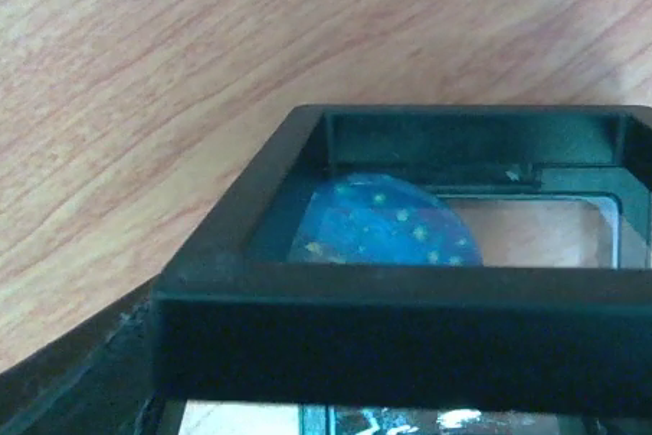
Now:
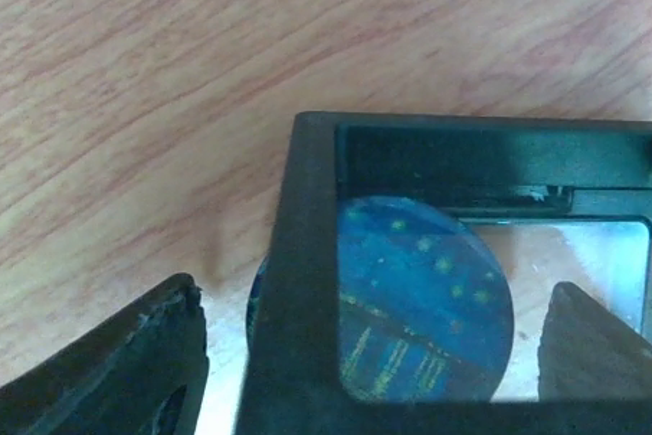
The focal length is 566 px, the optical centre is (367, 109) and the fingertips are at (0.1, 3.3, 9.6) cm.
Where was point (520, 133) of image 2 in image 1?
[485, 116]
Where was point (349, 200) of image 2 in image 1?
[337, 178]
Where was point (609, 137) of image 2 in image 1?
[569, 118]
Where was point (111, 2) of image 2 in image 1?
[151, 23]
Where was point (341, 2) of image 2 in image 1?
[335, 13]
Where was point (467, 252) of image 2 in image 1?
[441, 222]
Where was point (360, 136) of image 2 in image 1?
[343, 122]
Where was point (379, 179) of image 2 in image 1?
[363, 159]
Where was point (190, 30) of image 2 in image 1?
[213, 43]
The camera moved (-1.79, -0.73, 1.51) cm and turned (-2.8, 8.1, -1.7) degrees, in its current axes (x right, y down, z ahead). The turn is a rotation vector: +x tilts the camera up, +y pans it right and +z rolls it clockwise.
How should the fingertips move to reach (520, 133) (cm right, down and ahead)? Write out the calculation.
Match in image 1: (485, 116)
Lens distortion: small
With the camera's turn undone = (485, 116) rotated by (2.8, -8.1, 1.7) degrees = (404, 91)
Shift in x = 404 - 520 = -116 px
Pixels from centre = 404 - 367 = 37 px
Depth = (focal length * move right - pixels from centre * move ahead) / shift = (566 * (-1.79) - 37 * 1.51) / (-116) = (-1013.14 - 55.87) / (-116) = -1069.01 / (-116) = 9.2 cm
Right of the camera = (x - centre x) * depth / focal length = (520 - 367) * 9.2 / 566 = 2.5 cm
Down from the camera = (y - centre y) * depth / focal length = (133 - 109) * 9.2 / 566 = 0.4 cm
From the fingertips = (right, down, depth) - fingertips = (2.5, 0.4, 9.2) - (0.1, 3.3, 9.6) = (2.4, -2.9, -0.4) cm
Between the fingers? no
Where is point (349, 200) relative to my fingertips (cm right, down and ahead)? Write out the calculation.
Match in image 1: (337, 178)
Lens distortion: small
With the camera's turn undone = (337, 178) rotated by (2.8, -8.1, 1.7) degrees = (254, 149)
Shift in x = 254 - 349 = -95 px
Pixels from centre = 254 - 367 = -113 px
Depth = (focal length * move right - pixels from centre * move ahead) / shift = (566 * (-1.79) - (-113) * 1.51) / (-95) = (-1013.14 - (-170.63)) / (-95) = -842.51 / (-95) = 8.9 cm
Right of the camera = (x - centre x) * depth / focal length = (349 - 367) * 8.9 / 566 = -0.3 cm
Down from the camera = (y - centre y) * depth / focal length = (200 - 109) * 8.9 / 566 = 1.4 cm
From the fingertips = (right, down, depth) - fingertips = (-0.3, 1.4, 8.9) - (0.1, 3.3, 9.6) = (-0.4, -1.9, -0.7) cm
Between the fingers? no
